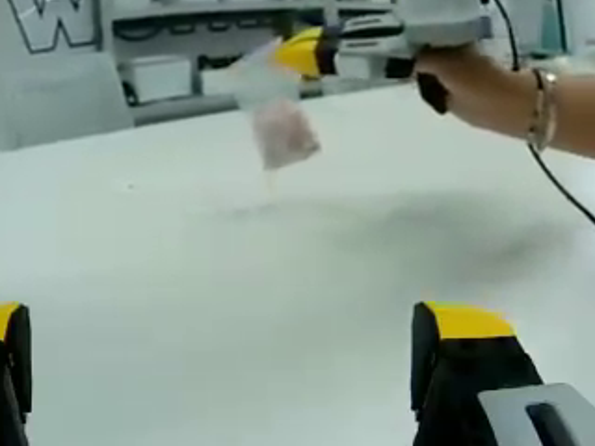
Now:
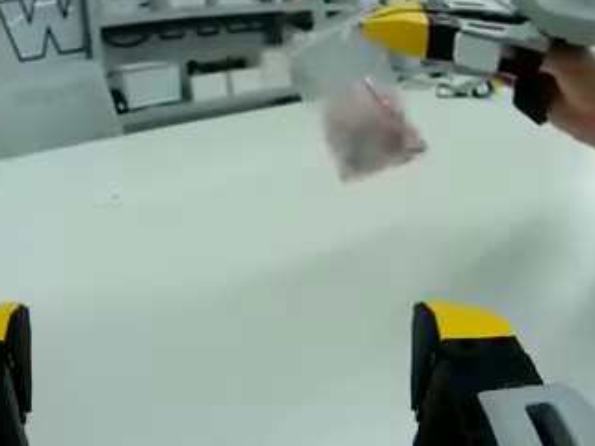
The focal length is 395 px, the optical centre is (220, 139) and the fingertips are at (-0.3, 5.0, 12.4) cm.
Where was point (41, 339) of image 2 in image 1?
[44, 332]
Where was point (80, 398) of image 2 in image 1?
[86, 386]
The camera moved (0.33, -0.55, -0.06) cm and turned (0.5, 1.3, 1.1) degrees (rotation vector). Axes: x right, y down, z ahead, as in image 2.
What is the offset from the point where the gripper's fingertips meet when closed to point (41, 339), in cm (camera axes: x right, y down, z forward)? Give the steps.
Match in image 1: (44, 332)
Lens distortion: too large to triangulate
Depth by eye ≈ 22.2 cm
Right of the camera ≈ -12.1 cm
Down from the camera ≈ 13.5 cm
Offset = (right, down, depth) - fingertips = (-12.1, 13.5, 22.2) - (-0.3, 5.0, 12.4) = (-11.8, 8.5, 9.8) cm
If I closed now, would that point be between the fingertips? no
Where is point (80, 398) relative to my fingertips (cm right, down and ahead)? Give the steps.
Match in image 1: (86, 386)
Lens distortion: too large to triangulate
Depth by eye ≈ 16.9 cm
Right of the camera ≈ -7.5 cm
Down from the camera ≈ 13.9 cm
Offset = (right, down, depth) - fingertips = (-7.5, 13.9, 16.9) - (-0.3, 5.0, 12.4) = (-7.2, 8.9, 4.5) cm
If I closed now, would that point be between the fingertips? no
